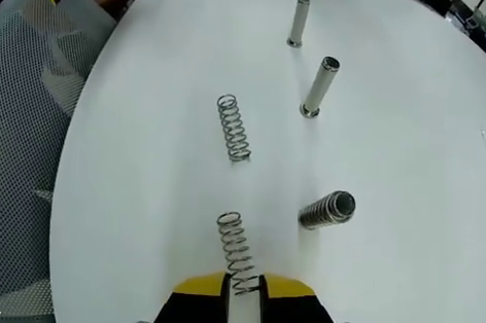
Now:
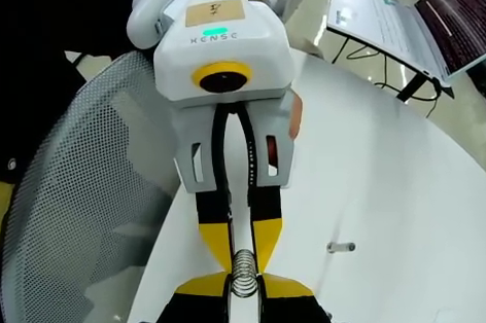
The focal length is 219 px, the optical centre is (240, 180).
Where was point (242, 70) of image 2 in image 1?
out of view
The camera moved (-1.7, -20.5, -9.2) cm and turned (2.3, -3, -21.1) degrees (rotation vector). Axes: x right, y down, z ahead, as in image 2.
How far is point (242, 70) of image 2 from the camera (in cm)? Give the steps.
Match in image 1: out of view, so can't triangulate
Estimated depth ≈ 8.5 cm
